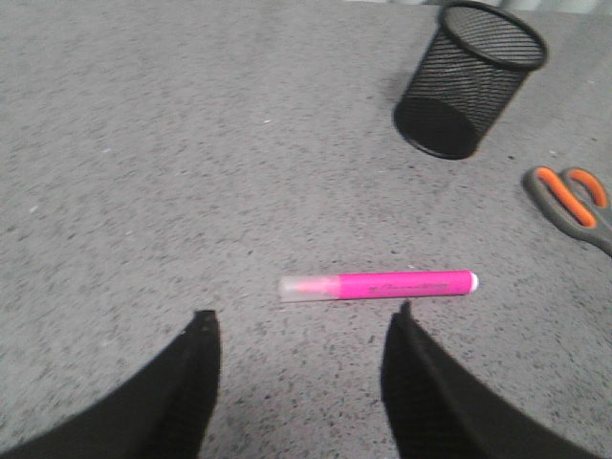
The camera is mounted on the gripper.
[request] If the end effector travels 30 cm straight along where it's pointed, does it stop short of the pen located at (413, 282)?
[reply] No.
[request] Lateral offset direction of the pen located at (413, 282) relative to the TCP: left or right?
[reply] right
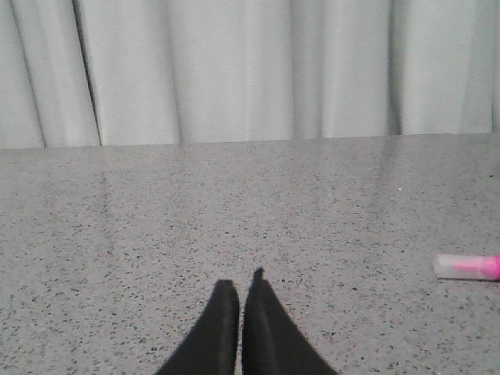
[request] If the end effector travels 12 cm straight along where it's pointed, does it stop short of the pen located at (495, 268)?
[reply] Yes.
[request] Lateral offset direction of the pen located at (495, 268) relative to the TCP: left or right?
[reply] right
